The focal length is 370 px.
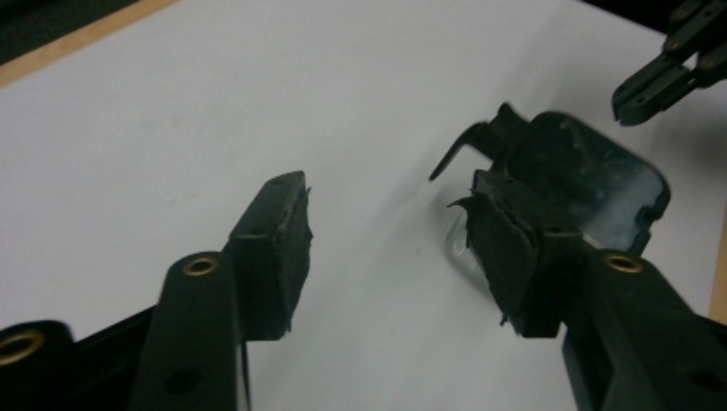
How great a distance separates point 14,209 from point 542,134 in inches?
12.48

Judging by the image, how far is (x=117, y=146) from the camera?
0.858 feet

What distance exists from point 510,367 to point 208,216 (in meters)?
0.21

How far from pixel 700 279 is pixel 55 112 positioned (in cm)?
47.8

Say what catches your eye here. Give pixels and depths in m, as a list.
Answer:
- jar (592, 184): 0.185 m

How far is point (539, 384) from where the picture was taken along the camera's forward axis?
210 millimetres

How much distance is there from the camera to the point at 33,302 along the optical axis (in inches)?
8.00

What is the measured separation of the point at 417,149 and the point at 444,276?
104 mm

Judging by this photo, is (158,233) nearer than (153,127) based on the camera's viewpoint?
Yes

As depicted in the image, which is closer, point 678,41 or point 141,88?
point 678,41

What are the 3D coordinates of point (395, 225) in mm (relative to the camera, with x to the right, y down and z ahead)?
(21, 13, 254)

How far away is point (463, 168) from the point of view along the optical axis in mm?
287

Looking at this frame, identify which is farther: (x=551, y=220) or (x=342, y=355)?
(x=342, y=355)

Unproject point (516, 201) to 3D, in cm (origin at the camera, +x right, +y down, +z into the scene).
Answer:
(3.7, -0.1, 9.1)

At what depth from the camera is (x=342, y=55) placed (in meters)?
0.34

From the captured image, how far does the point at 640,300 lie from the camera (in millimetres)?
63

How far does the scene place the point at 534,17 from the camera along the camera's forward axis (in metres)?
0.41

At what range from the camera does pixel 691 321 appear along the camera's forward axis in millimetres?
59
